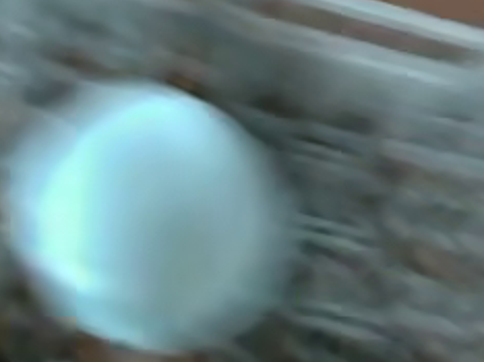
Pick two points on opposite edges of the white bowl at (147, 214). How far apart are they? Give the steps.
True size: about 11.0 cm
Edges: (106, 337), (187, 94)
Size in the image = sqrt((187 - 106)^2 + (337 - 94)^2) = 256 px
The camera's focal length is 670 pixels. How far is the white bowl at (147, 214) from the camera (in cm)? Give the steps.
Depth = focal length * true size / size in the image = 670 * 11.0 / 256 = 28.8 cm
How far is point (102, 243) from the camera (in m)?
0.276
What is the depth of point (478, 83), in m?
0.410
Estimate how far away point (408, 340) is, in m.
0.372
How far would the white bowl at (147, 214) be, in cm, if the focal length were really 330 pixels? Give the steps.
Depth = focal length * true size / size in the image = 330 * 11.0 / 256 = 14.2 cm
